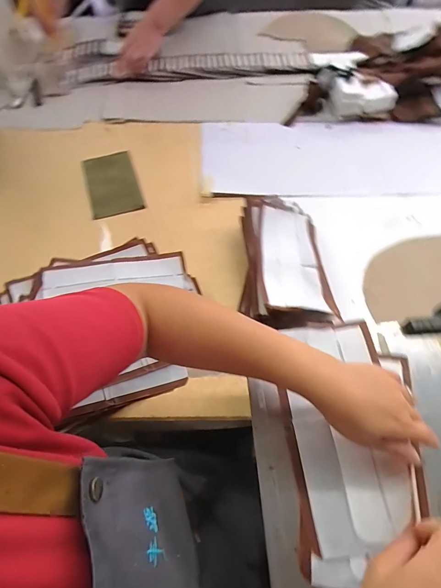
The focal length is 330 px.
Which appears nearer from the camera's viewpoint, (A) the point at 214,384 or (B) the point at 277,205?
(A) the point at 214,384

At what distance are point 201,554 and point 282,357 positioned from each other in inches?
11.31

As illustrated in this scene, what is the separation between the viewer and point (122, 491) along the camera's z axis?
0.243 m

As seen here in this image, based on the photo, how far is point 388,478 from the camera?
1.108 feet

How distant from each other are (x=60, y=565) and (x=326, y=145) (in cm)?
94.2

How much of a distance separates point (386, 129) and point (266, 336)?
79.3 cm

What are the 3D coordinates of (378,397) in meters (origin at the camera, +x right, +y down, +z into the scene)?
(0.142, 0.093, 0.299)

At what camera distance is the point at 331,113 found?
2.763ft

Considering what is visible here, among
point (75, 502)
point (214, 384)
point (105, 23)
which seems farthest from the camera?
point (105, 23)

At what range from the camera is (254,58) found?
924 millimetres

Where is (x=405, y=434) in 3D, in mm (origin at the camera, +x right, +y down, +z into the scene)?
(167, 127, 301)

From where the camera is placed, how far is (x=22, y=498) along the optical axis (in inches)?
7.43

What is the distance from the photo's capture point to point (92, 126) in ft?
2.722

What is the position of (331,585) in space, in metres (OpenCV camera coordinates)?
(0.100, 0.262, 0.300)

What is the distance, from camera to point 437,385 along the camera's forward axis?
39.6cm

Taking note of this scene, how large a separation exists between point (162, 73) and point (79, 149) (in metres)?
0.356

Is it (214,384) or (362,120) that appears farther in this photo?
(362,120)

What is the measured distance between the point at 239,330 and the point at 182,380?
0.229 metres

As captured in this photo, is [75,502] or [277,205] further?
[277,205]

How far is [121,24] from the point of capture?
1027 millimetres

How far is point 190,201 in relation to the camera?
70.5 centimetres

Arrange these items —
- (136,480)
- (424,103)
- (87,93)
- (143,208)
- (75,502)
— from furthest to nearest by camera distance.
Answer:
(87,93) → (424,103) → (143,208) → (136,480) → (75,502)

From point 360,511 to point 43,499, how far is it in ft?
0.943
